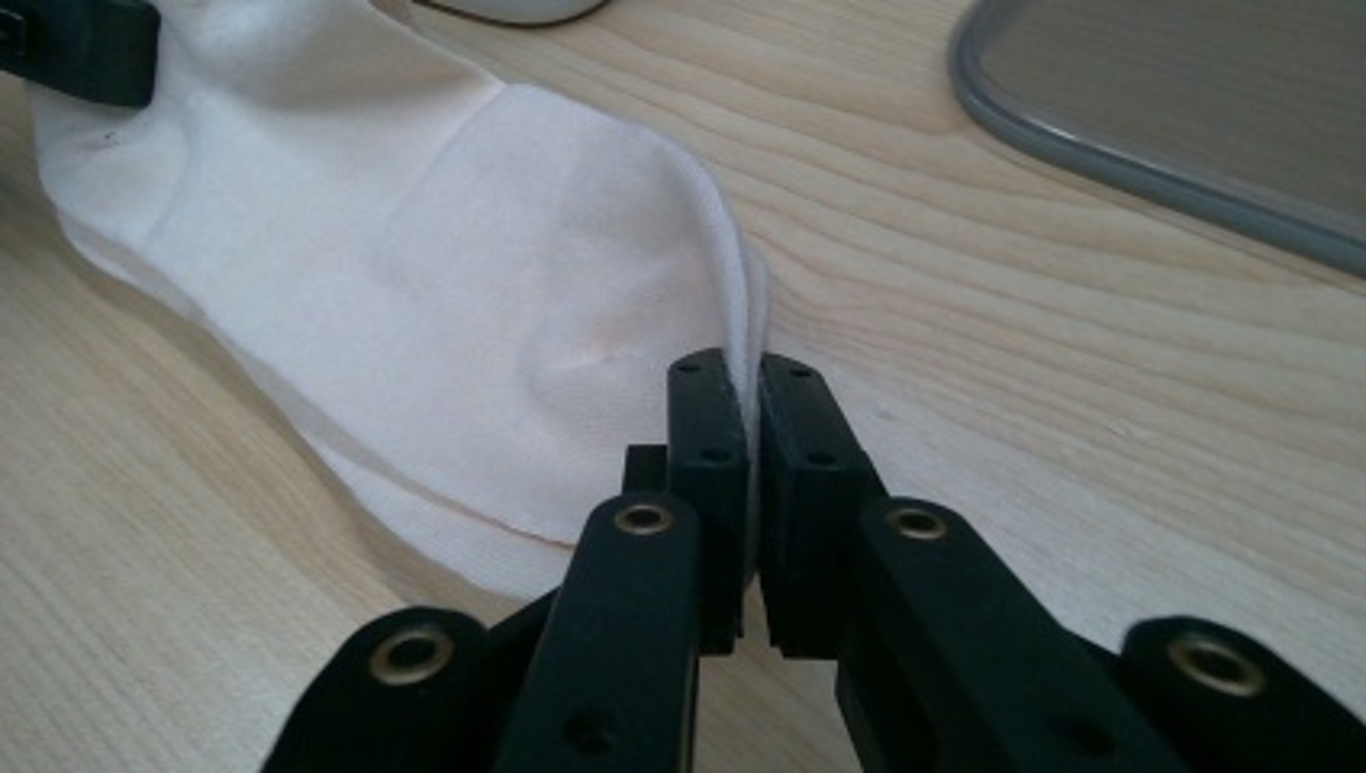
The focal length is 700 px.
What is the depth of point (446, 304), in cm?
13.8
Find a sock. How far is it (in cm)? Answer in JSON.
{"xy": [452, 252], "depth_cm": 14.5}
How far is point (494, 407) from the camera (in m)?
0.122
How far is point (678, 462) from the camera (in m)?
0.073
